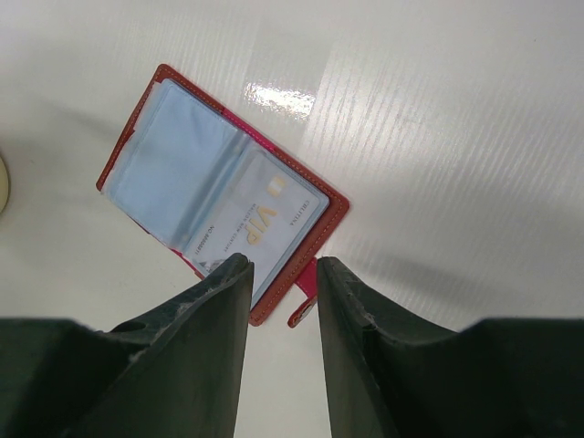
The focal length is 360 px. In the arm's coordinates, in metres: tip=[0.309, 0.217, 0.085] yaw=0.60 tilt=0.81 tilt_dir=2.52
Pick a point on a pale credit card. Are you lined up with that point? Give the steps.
Pale credit card: at (266, 210)
Where the gripper would land if lowered straight down: (325, 235)
Gap right in the picture ~ -0.037 m
Gap up in the picture ~ 0.015 m
Picture right, in the arm's axes = (cos(yaw), sin(yaw)) = (cos(0.60), sin(0.60)) = (0.825, 0.565)
Picture up, in the arm's axes = (-sin(yaw), cos(yaw)) = (-0.565, 0.825)
Move = gap right * picture right + gap up * picture up = -0.037 * (0.825, 0.565) + 0.015 * (-0.565, 0.825) = (-0.039, -0.009) m
New position = tip + move = (0.309, 0.217) + (-0.039, -0.009) = (0.270, 0.208) m
Length of the move = sqrt((-0.039)**2 + (-0.009)**2) = 0.040 m
Lined up (within 0.02 m)? 0.040 >= 0.02, so no
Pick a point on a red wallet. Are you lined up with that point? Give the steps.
Red wallet: at (298, 269)
Where the gripper would land if lowered straight down: (325, 235)
Gap right in the picture ~ -0.017 m
Gap up in the picture ~ -0.023 m
Picture right, in the arm's axes = (cos(yaw), sin(yaw)) = (cos(0.60), sin(0.60)) = (0.825, 0.565)
Picture up, in the arm's axes = (-sin(yaw), cos(yaw)) = (-0.565, 0.825)
Move = gap right * picture right + gap up * picture up = -0.017 * (0.825, 0.565) + (-0.023) * (-0.565, 0.825) = (-0.001, -0.029) m
New position = tip + move = (0.309, 0.217) + (-0.001, -0.029) = (0.308, 0.188) m
Length of the move = sqrt((-0.001)**2 + (-0.029)**2) = 0.029 m
Lined up (within 0.02 m)? 0.029 >= 0.02, so no
